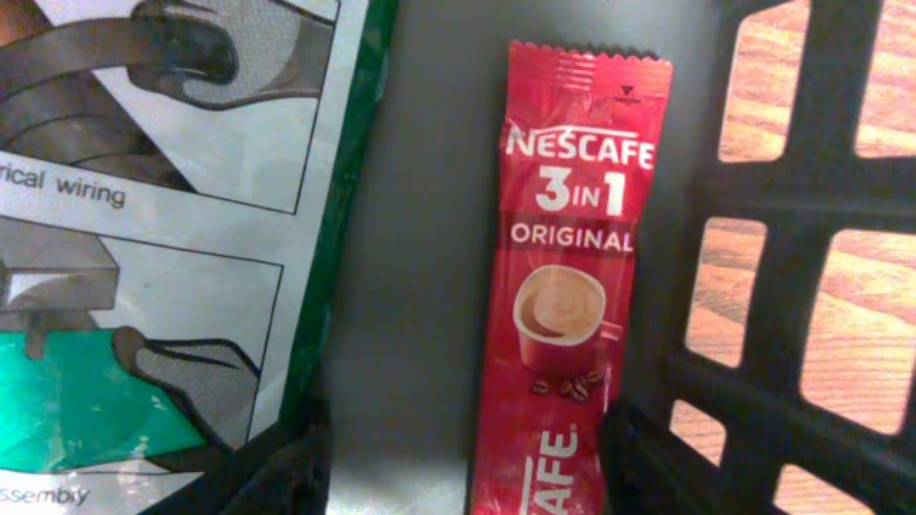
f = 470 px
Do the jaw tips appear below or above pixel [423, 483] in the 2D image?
above
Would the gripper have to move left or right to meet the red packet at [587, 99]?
right
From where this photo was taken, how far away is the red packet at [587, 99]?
78 mm
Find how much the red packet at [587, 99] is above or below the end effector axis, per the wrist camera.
62 mm up
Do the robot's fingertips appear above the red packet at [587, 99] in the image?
no
